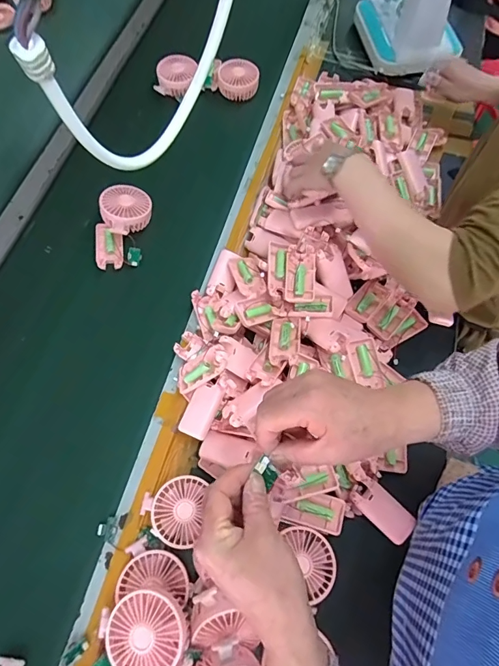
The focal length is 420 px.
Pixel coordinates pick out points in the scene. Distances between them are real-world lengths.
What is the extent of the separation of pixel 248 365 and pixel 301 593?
0.345m

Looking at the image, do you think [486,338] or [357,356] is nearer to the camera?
[357,356]

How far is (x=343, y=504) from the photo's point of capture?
56.8 cm

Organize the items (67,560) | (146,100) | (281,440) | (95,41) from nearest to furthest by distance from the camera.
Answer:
(281,440) < (67,560) < (146,100) < (95,41)

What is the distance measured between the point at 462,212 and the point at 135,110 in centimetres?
74.4

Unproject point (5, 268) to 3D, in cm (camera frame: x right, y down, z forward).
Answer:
(-43.7, -11.5, 74.6)

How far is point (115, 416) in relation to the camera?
2.625ft

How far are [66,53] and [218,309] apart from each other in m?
0.922

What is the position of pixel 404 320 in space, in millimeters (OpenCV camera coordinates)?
(260, -21, 696)

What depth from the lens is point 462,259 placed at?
470mm

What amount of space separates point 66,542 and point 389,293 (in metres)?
0.672

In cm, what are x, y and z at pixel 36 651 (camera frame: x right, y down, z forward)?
(-27.9, 41.8, 54.7)

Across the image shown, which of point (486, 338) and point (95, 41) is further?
point (95, 41)

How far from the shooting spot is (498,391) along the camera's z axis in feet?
1.018

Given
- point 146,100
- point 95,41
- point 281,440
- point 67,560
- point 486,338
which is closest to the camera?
point 281,440

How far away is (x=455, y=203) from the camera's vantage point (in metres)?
0.700

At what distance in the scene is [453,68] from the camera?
2.822 feet

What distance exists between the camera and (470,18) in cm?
110.0

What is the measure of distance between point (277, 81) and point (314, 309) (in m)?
0.629

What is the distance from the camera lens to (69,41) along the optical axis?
3.599 feet

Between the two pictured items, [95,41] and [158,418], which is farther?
[95,41]

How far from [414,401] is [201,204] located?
790 millimetres

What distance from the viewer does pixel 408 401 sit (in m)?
0.323
